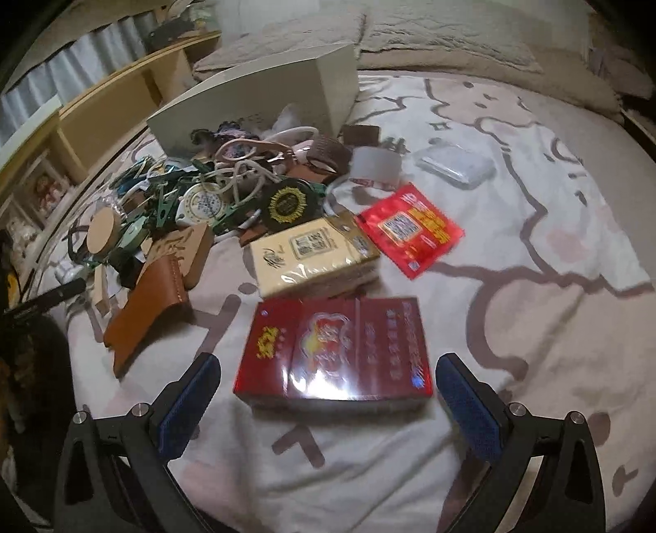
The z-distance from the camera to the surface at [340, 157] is 9 in.
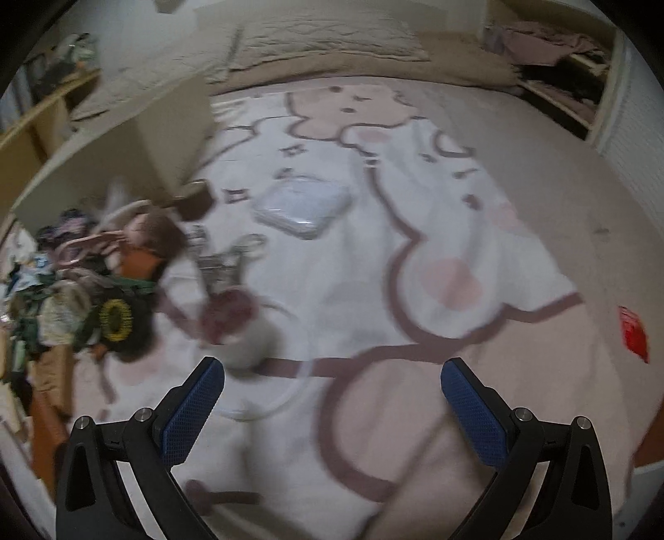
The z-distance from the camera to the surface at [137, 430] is 2 in.
